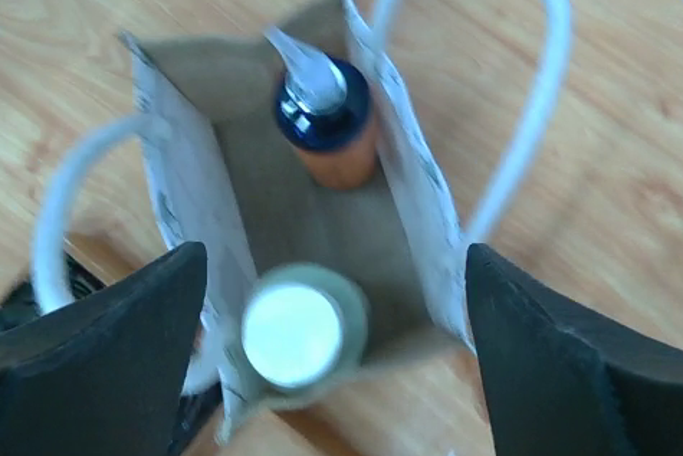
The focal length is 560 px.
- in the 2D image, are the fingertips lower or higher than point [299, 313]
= higher
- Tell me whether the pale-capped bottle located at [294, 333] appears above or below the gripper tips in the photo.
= below
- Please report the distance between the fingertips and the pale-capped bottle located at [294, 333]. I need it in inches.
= 5.1
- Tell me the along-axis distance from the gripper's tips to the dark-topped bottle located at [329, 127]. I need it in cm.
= 13.3
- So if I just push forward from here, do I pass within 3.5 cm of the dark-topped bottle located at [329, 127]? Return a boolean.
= false
